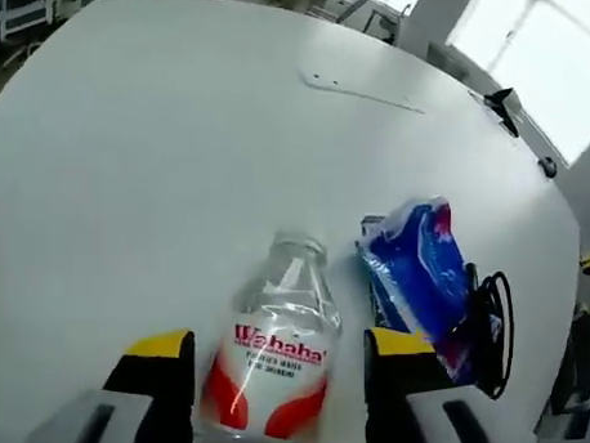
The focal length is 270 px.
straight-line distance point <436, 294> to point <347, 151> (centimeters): 17.9
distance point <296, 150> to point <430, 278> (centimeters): 16.8
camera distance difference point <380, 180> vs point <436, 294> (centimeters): 10.4
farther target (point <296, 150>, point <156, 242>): point <296, 150>
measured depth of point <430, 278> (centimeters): 17.9
